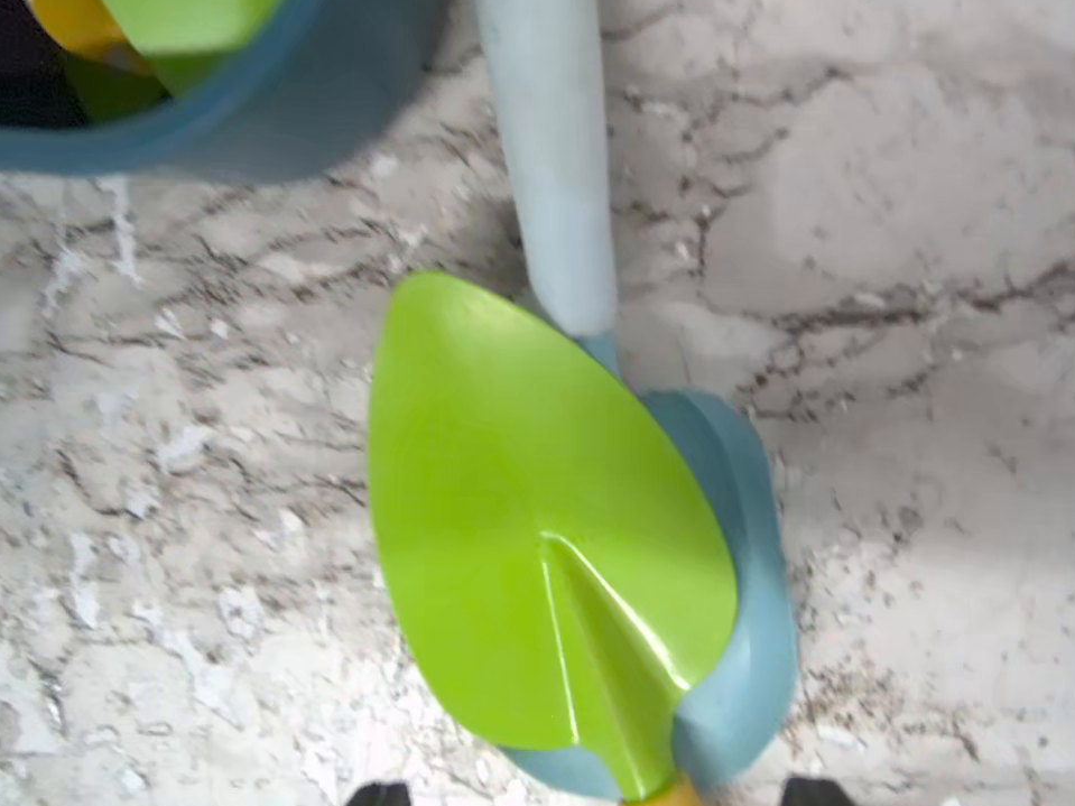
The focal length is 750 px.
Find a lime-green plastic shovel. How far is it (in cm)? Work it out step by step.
Position in the image: (558, 566)
Edge pixels: (481, 736), (734, 616)
Size in the image = √((734 − 481)² + (736 − 616)²) = 280 px
Physical size ≈ 6.1 cm
Distance = focal length × physical size ÷ size in the image = 750 × 6.1 ÷ 280 = 16.3 cm
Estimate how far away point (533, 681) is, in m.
0.165
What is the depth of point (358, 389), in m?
0.181
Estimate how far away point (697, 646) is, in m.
0.161
